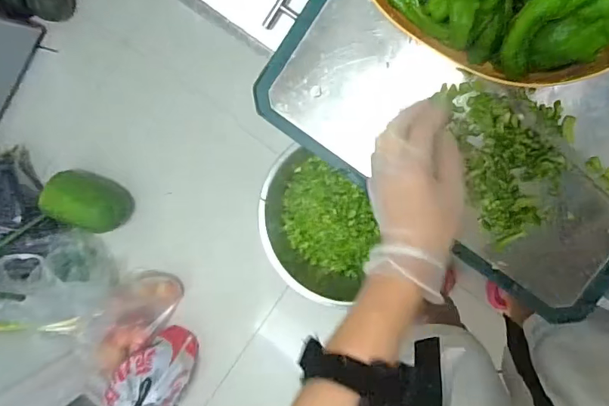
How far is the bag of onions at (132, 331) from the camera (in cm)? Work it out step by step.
Edges: (167, 272), (98, 375)
Actual size ≈ 35.3 cm
Size in pixels = √((167 - 98)² + (375 - 272)²) = 124 px
Focal length ≈ 460 px
Depth = focal length × actual size / size in pixels = 460 × 35.3 / 124 = 131.0 cm
